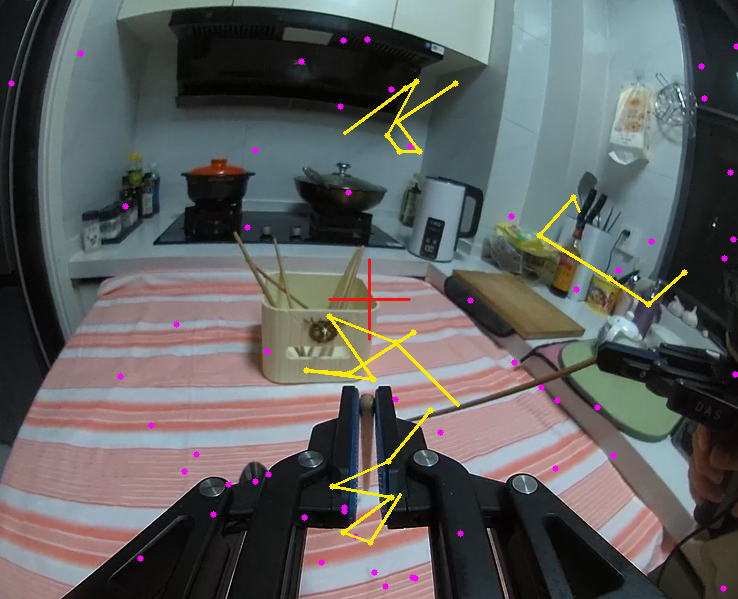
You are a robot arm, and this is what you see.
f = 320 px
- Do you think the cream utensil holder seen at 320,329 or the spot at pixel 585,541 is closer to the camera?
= spot at pixel 585,541
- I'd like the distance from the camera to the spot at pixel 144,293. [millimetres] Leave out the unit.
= 582
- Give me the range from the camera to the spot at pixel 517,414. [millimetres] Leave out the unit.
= 451
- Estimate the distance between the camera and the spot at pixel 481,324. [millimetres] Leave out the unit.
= 676
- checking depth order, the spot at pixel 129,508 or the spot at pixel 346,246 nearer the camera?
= spot at pixel 129,508
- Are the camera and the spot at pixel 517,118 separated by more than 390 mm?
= yes
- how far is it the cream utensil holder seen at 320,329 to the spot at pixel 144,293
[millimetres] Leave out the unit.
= 468
